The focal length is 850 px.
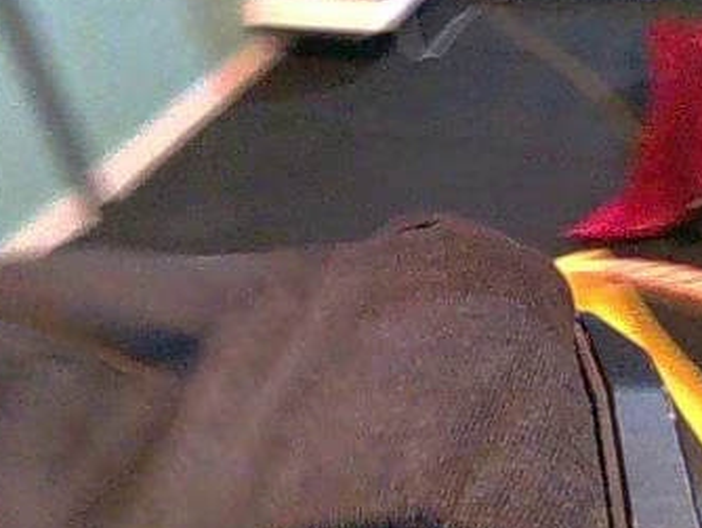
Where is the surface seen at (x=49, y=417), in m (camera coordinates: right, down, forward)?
(-0.040, 0.020, 0.120)

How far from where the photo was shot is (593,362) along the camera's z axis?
0.083m

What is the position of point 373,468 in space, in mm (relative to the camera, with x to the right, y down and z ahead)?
(2, 17, 72)

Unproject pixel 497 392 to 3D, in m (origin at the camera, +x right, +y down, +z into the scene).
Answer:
(0.013, 0.011, 0.074)

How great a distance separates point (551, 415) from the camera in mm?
73

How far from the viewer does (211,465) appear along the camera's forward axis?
0.088m

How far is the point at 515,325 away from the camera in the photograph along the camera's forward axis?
8.1cm

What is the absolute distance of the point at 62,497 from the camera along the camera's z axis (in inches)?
4.24

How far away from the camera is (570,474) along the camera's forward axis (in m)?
0.070

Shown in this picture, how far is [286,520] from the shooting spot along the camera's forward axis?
0.074m

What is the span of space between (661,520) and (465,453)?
0.017 metres

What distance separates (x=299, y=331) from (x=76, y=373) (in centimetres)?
4.8

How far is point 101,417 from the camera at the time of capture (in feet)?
0.379

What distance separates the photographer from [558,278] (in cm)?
9.4
